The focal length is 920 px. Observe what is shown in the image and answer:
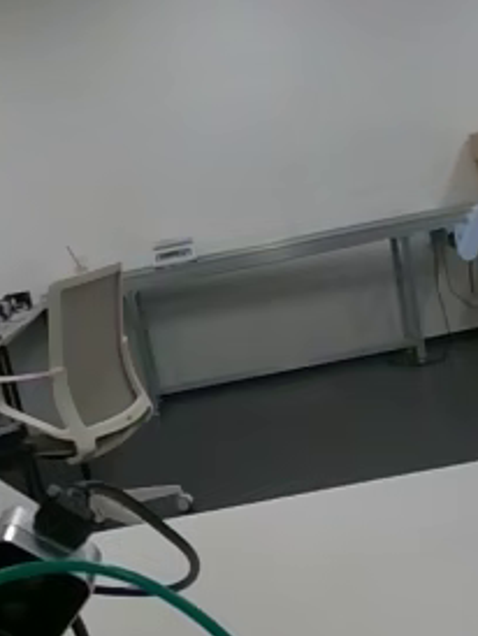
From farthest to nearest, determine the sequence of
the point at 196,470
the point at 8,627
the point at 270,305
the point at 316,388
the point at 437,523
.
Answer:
1. the point at 270,305
2. the point at 316,388
3. the point at 196,470
4. the point at 437,523
5. the point at 8,627

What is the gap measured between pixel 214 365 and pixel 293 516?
4449 mm

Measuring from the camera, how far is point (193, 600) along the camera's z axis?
94.1 centimetres

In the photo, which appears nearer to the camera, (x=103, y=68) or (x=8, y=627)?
(x=8, y=627)

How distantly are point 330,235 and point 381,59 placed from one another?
1.06 metres

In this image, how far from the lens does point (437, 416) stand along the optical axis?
424.8cm

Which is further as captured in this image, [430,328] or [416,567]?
[430,328]

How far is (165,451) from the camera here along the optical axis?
4.53 m

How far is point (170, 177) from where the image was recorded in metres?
5.53

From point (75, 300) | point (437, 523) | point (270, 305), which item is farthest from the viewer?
point (270, 305)

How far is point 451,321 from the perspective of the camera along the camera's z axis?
18.429ft

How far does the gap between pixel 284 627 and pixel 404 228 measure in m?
4.71

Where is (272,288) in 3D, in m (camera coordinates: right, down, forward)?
(0.201, -0.158, 5.563)

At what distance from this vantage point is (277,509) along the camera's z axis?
3.861 feet

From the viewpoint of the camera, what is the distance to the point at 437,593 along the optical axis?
33.60 inches

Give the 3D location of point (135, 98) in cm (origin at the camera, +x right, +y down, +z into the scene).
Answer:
(-60.1, -125.4, 550.6)

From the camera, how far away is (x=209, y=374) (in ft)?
18.34

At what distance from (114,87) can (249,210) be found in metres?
1.05

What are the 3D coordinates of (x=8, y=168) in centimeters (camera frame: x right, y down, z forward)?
(-136.2, -86.7, 552.1)

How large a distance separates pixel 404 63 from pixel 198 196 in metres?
1.41

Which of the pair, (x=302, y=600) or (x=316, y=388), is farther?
(x=316, y=388)

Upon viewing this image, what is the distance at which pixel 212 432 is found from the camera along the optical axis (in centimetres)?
467.2

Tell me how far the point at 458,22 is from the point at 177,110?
5.532ft
